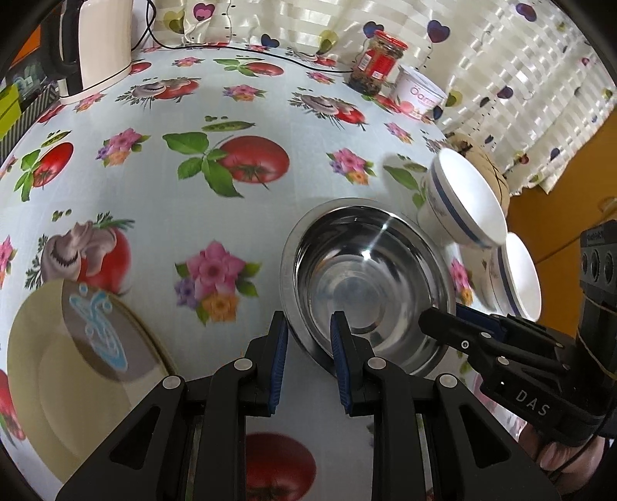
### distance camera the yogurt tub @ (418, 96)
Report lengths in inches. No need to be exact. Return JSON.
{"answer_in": 13}

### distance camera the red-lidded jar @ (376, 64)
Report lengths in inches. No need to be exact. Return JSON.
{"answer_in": 12}

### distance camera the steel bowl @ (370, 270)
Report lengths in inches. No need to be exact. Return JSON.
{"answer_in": 7}

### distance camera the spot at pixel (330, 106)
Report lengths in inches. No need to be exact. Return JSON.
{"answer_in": 11}

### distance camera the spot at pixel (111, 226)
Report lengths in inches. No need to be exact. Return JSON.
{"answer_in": 5}

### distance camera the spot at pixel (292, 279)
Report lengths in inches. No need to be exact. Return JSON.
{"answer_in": 5}

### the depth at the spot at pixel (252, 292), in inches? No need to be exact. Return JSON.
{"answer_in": 6}

